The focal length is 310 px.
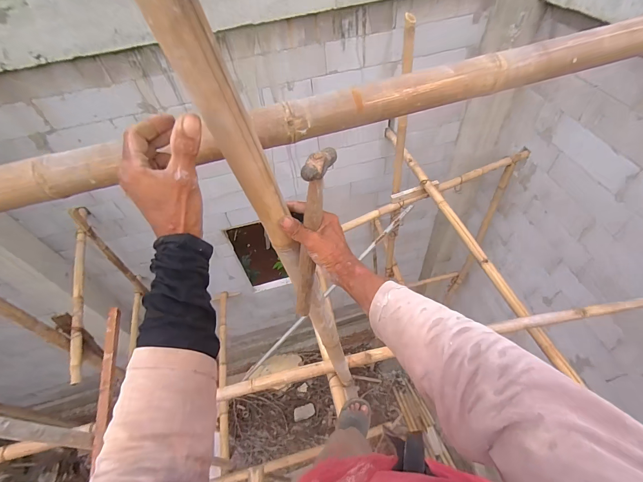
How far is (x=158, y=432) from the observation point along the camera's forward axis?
280mm

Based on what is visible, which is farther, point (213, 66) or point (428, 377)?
point (428, 377)

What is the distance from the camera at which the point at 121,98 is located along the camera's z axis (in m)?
1.86

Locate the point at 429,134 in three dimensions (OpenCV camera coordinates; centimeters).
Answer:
(91.2, -89.5, 260.1)

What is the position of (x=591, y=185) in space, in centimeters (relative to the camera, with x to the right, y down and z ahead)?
(156.8, -32.4, 179.4)

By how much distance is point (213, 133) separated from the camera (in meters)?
0.33

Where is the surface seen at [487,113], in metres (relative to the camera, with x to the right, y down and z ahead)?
(1.204, -0.927, 2.247)

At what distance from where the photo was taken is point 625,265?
1.74 m

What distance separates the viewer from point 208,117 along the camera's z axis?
31.5 centimetres

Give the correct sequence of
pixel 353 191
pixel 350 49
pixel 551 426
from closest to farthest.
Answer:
pixel 551 426 < pixel 350 49 < pixel 353 191

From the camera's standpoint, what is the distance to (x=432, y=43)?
1.89 metres

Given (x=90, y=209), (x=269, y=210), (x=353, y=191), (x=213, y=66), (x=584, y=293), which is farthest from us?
(x=353, y=191)

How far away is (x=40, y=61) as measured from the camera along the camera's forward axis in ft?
4.76

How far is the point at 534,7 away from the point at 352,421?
7.309 ft

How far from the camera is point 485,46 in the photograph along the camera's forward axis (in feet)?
6.35

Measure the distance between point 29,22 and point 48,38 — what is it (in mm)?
83

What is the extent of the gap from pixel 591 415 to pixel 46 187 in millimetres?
664

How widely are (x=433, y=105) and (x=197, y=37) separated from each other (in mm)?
411

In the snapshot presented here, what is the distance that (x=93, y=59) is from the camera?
1573 millimetres

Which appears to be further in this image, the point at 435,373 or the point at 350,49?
the point at 350,49

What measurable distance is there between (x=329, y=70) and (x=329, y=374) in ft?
5.75

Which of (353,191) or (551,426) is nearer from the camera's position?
(551,426)

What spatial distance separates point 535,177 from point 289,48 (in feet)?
5.99
